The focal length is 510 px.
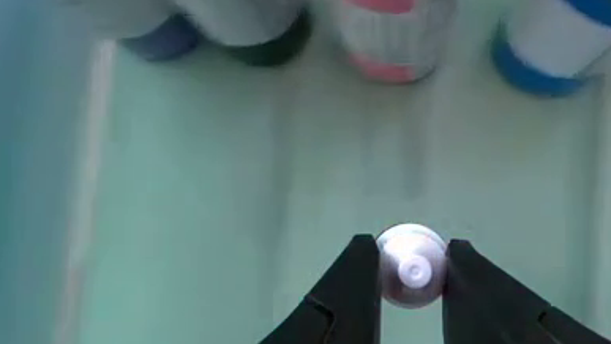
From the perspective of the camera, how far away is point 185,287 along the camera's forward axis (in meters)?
0.171

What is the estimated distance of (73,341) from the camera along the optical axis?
0.175 metres

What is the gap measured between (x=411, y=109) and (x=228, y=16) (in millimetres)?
66

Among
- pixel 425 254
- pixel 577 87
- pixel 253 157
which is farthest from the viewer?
pixel 253 157

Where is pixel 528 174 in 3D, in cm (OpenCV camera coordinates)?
(7.1, 0.1, 15.4)

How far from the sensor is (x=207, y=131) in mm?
175

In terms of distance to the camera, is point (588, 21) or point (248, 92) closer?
point (588, 21)

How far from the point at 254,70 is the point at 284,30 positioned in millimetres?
31

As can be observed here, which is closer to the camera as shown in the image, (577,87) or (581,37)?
(581,37)

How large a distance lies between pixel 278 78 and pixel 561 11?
0.309 feet

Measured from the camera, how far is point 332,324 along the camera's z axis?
0.227 feet

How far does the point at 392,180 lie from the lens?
0.162 m

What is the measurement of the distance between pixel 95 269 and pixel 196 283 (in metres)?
0.034

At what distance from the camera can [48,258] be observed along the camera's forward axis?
0.180m

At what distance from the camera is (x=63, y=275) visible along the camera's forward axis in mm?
179

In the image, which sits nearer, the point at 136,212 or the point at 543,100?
the point at 543,100

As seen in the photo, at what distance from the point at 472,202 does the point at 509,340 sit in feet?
0.326

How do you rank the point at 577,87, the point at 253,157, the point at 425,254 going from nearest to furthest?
the point at 425,254
the point at 577,87
the point at 253,157

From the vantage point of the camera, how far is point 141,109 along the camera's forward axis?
0.592ft

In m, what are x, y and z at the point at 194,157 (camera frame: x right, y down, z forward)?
(-0.036, -0.005, 0.175)

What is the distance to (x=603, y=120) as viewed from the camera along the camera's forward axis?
0.152m

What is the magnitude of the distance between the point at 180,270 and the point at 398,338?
0.240 feet

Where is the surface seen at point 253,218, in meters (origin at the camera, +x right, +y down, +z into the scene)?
(-0.016, 0.015, 0.169)
